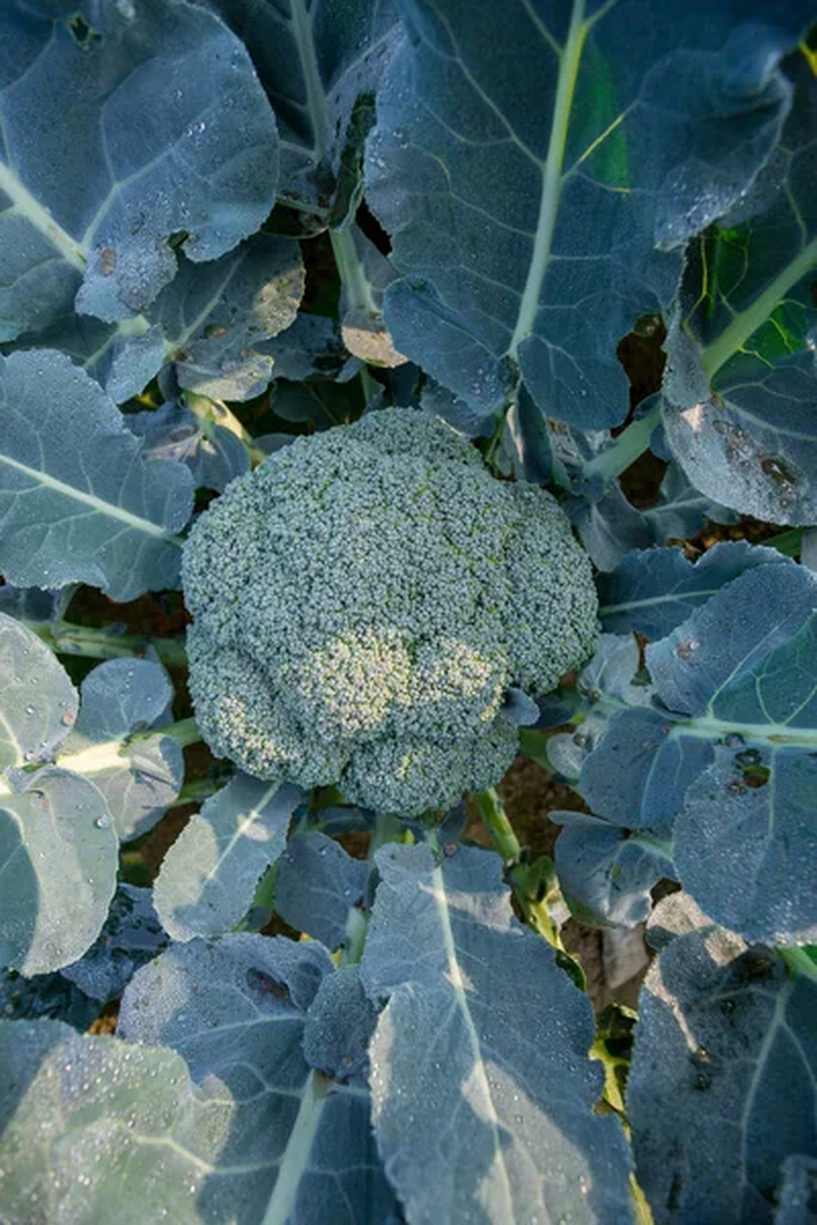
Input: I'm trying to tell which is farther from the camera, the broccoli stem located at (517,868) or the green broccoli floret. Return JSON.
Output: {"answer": "broccoli stem"}
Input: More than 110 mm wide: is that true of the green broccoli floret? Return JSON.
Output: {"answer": true}
